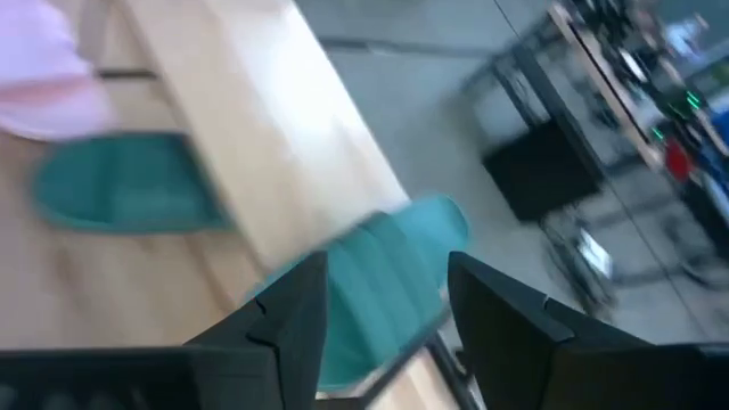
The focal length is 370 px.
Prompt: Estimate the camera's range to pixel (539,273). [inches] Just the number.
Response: 97.4

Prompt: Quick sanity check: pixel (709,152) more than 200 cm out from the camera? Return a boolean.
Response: true

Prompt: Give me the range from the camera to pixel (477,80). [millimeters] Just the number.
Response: 3005

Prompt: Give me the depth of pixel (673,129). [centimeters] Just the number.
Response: 243.8

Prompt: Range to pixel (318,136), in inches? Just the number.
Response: 14.9

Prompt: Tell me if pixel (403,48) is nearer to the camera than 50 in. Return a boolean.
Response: false

